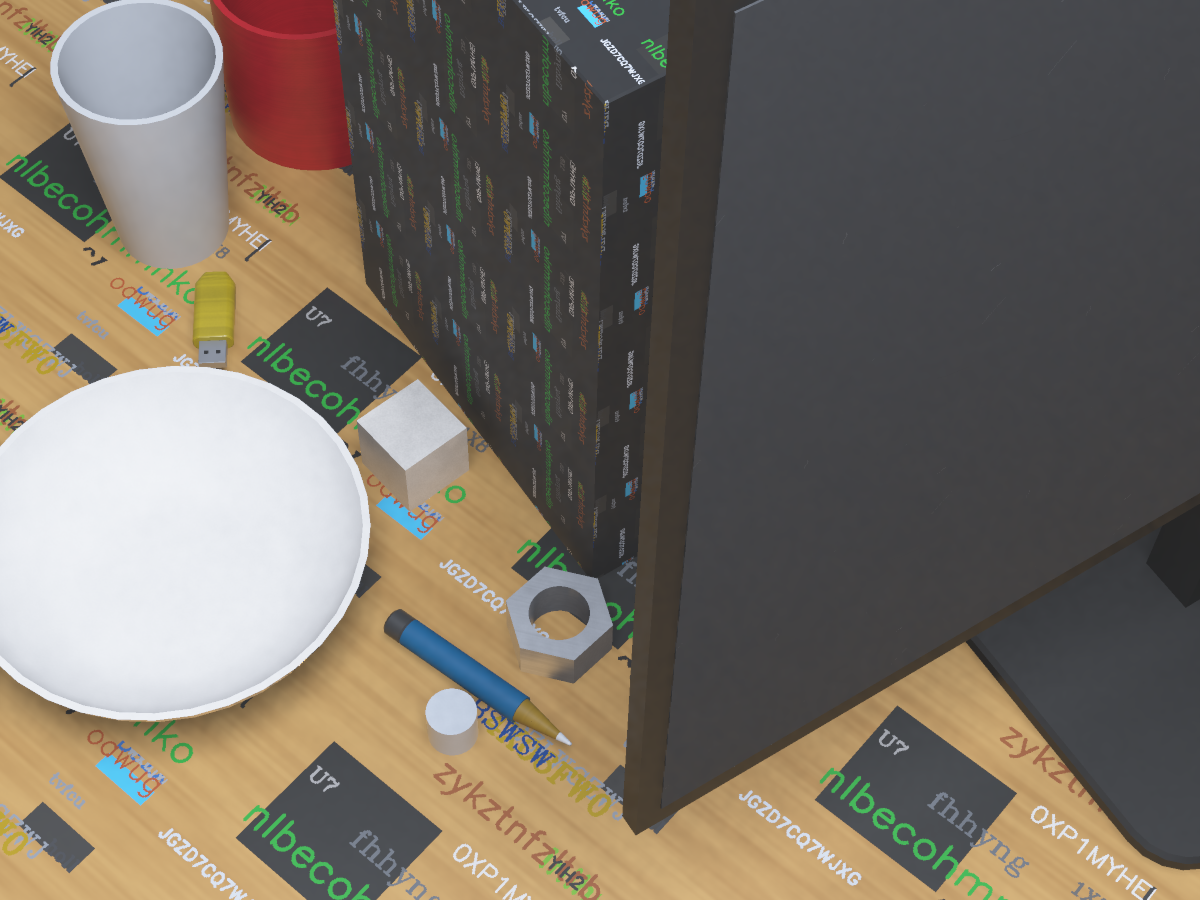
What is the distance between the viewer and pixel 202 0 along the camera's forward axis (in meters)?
1.113

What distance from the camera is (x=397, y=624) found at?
911mm

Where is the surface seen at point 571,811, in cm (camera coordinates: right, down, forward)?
(-1.1, 14.1, 88.1)

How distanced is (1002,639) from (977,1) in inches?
19.23

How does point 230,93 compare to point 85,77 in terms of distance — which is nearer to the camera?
point 85,77

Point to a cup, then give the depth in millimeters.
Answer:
(156, 156), 945 millimeters

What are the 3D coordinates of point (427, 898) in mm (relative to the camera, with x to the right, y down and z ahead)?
(-66, 171, 860)

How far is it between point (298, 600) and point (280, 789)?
0.080 metres

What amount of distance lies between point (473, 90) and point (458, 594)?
0.238 meters

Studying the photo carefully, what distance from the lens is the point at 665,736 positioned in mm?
675

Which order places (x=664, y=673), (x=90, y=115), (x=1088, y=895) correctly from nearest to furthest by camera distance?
(x=664, y=673)
(x=1088, y=895)
(x=90, y=115)

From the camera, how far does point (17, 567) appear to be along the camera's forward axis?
3.011 ft

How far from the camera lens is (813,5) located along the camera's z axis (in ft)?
1.415

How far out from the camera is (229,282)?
1007 millimetres

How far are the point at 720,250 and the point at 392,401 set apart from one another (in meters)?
0.479

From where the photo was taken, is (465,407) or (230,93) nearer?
(465,407)

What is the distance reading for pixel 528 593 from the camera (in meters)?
0.910

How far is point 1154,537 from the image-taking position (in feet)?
3.088

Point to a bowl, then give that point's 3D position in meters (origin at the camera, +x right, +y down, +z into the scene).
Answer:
[173, 542], at (-0.177, 0.038, 0.939)
